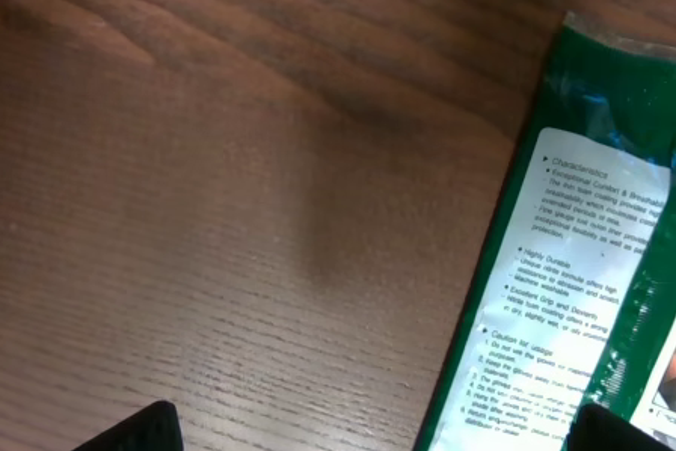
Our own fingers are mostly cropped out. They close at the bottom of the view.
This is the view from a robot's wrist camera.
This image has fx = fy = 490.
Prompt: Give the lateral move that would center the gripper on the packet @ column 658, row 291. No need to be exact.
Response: 11 centimetres right

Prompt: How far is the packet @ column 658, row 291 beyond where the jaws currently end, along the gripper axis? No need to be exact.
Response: 9 centimetres

